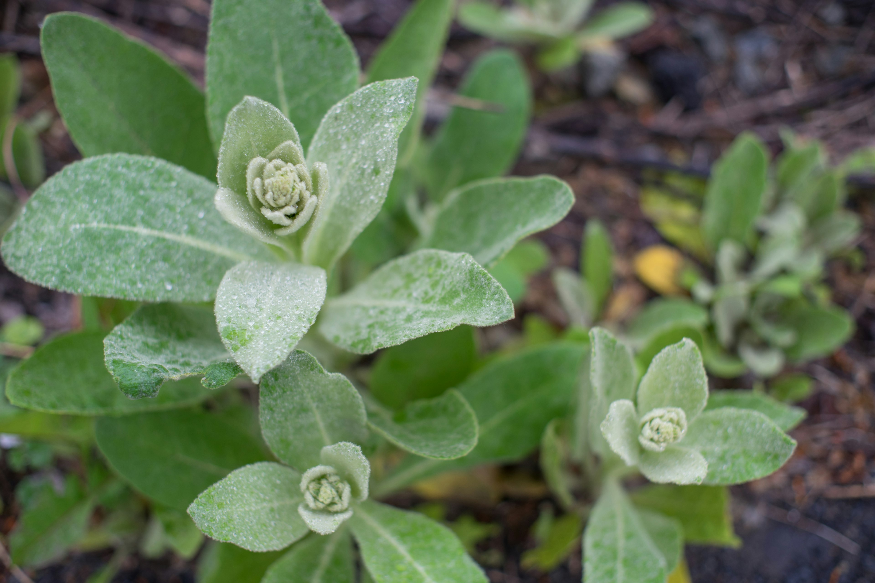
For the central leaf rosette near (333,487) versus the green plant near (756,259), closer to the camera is the central leaf rosette.
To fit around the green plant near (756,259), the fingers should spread 10 cm.
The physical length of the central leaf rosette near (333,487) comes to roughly 3 cm.
